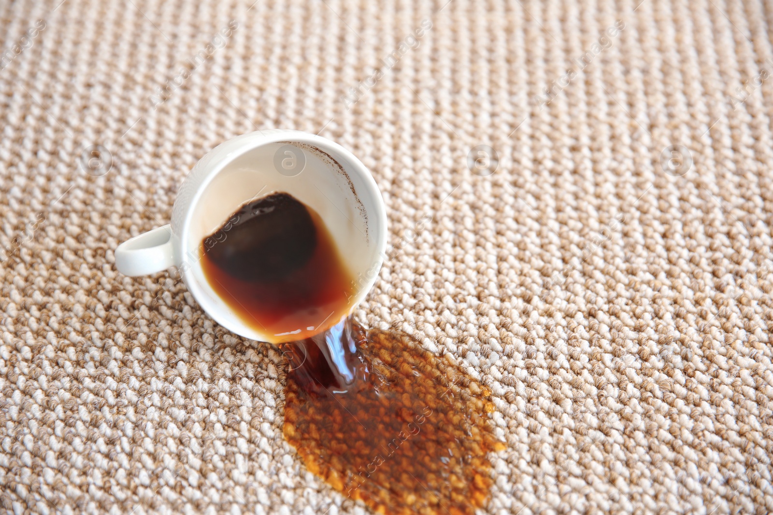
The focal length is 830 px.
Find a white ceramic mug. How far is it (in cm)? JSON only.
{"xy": [254, 181], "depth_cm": 35.2}
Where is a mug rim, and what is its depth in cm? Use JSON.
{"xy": [218, 166], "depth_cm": 30.9}
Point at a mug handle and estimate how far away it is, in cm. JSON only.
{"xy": [146, 252], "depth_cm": 31.1}
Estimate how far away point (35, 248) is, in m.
0.387
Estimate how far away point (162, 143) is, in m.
0.411
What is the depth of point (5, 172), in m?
0.404
